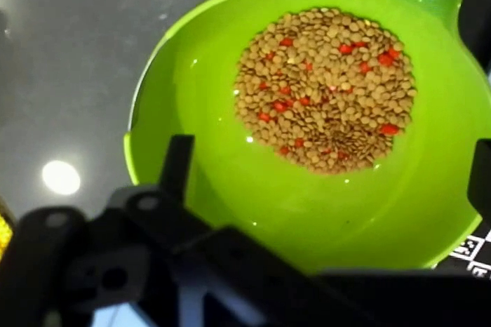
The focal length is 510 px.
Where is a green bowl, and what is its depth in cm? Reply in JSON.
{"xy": [385, 217], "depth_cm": 31.7}
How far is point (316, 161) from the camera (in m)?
0.341
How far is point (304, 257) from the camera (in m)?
0.325
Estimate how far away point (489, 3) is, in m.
0.292
